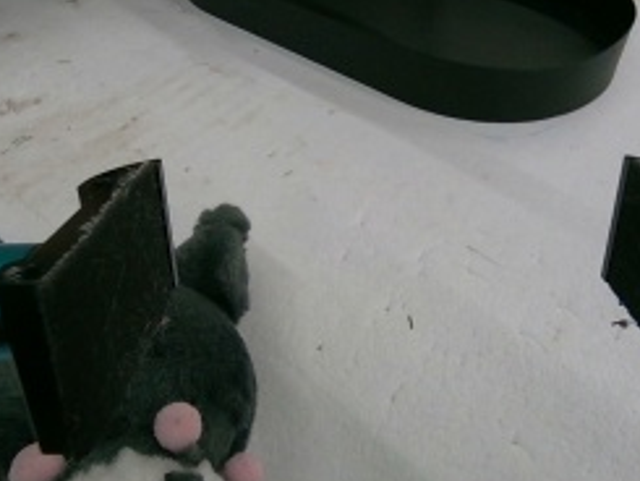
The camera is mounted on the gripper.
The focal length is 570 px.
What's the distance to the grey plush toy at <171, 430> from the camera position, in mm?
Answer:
Approximately 122 millimeters.
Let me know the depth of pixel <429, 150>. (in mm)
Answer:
Approximately 256 millimeters.
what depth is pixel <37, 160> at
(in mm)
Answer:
Approximately 257 millimeters.
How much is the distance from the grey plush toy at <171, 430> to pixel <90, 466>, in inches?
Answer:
Approximately 0.7 inches.
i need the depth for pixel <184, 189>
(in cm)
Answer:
Approximately 24.3 centimeters.
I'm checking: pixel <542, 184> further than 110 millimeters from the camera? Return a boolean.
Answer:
True
